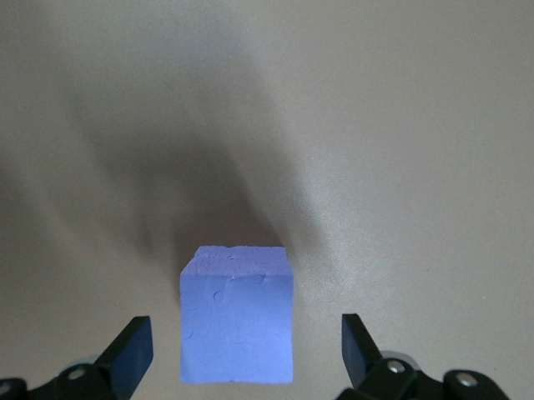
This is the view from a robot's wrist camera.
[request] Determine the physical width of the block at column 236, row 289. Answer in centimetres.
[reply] 5.6 centimetres
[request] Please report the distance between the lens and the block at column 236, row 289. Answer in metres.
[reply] 0.164 metres
